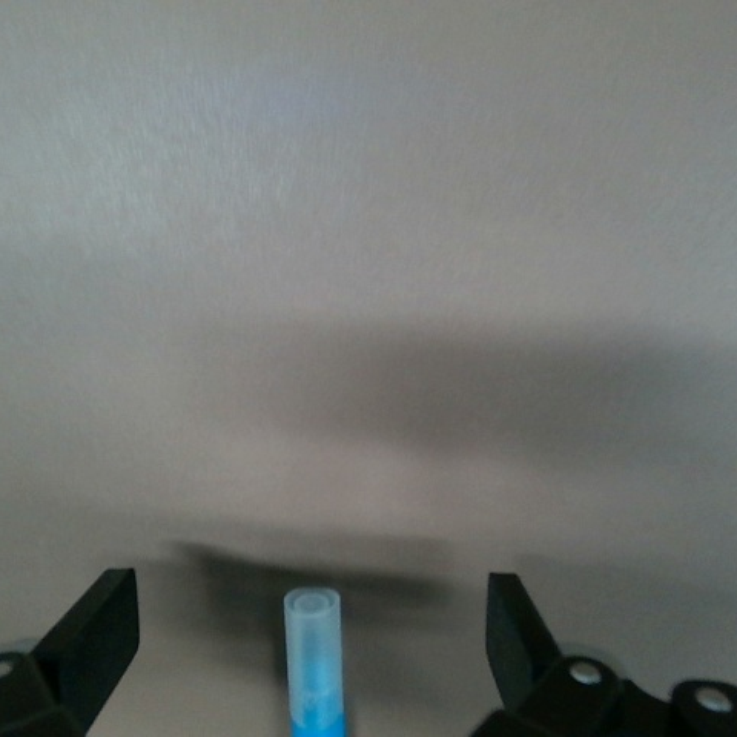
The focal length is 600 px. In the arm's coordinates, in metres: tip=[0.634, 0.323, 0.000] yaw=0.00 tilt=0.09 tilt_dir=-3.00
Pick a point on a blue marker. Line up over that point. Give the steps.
Blue marker: pixel (312, 610)
Going straight down, the gripper lands at: (319, 585)
Gap right in the image ≈ -0.001 m
Gap up in the image ≈ -0.005 m
Image right, in the arm's axes = (cos(yaw), sin(yaw)) = (cos(0.00), sin(0.00)) = (1.000, 0.000)
Image up, in the arm's axes = (-sin(yaw), cos(yaw)) = (0.000, 1.000)
Move = gap right · image right + gap up · image up = -0.001 · (1.000, 0.000) + (-0.005) · (0.000, 1.000) = (-0.001, -0.005) m
New position = tip + move = (0.634, 0.323) + (-0.001, -0.005) = (0.633, 0.318) m
Length of the move = √((-0.001)² + (-0.005)²) = 0.005 m
Already lined up (within 0.02 m)? 0.005 < 0.02, so yes
